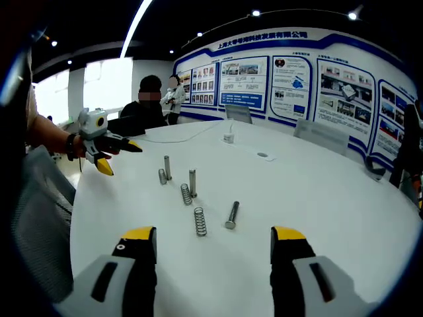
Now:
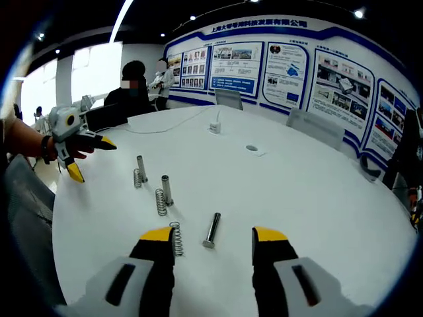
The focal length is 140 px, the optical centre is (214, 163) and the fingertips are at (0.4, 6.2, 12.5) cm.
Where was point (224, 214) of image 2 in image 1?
[241, 203]
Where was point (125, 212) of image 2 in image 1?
[152, 203]
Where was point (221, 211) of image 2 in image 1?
[239, 201]
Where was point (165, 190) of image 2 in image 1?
[191, 183]
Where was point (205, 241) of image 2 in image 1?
[228, 222]
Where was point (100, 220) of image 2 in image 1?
[126, 210]
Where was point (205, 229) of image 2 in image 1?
[226, 214]
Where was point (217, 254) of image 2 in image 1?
[237, 234]
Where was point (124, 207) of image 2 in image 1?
[151, 199]
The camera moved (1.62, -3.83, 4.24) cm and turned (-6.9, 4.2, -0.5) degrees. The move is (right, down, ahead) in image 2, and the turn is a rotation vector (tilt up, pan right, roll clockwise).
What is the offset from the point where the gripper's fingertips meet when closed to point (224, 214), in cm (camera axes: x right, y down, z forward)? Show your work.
In image 1: (241, 203)
Lens distortion: small
Without the rotation = (241, 203) rotated by (6.9, -4.2, 0.5) degrees = (230, 185)
Disparity in y = 185 − 214 = -29 px
Pixels from centre = 185 − 163 = 22 px
Depth = (focal length × move down − pixels from centre × move ahead) ÷ disparity = (140 × (-3.83) − 22 × 4.24) ÷ (-29) = (-536.2 − 93.28) ÷ (-29) = -629.48 ÷ (-29) = 21.7 cm
Right of the camera ≈ 1.6 cm
Down from the camera ≈ 8.4 cm
Offset = (right, down, depth) − fingertips = (1.6, 8.4, 21.7) − (0.4, 6.2, 12.5) = (1.2, 2.2, 9.2) cm
Between the fingers? no
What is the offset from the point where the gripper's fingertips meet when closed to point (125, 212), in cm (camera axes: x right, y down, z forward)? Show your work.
In image 1: (152, 203)
Lens distortion: too large to triangulate
Depth ≈ 19.2 cm
Right of the camera ≈ -14.9 cm
Down from the camera ≈ 8.4 cm
Offset = (right, down, depth) − fingertips = (-14.9, 8.4, 19.2) − (0.4, 6.2, 12.5) = (-15.3, 2.2, 6.7) cm
Between the fingers? no
